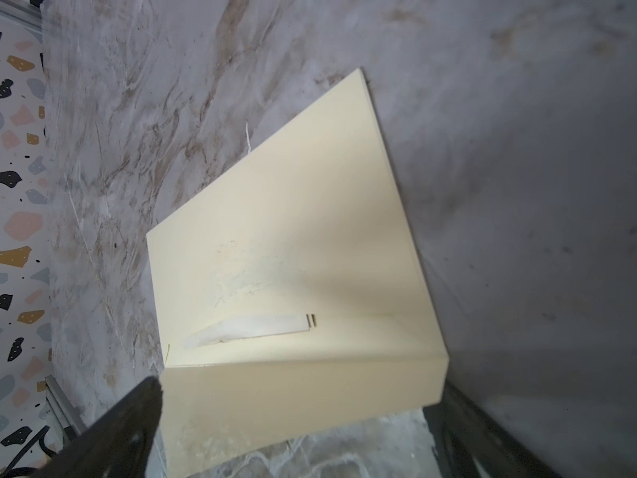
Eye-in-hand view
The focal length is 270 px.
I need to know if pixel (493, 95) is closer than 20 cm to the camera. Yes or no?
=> yes
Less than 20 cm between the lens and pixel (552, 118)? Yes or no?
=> yes
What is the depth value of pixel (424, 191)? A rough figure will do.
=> 10 cm
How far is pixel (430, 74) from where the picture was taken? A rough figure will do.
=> 10 cm
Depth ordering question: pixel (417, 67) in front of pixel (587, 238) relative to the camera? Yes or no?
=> no
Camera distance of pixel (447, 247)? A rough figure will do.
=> 10 cm
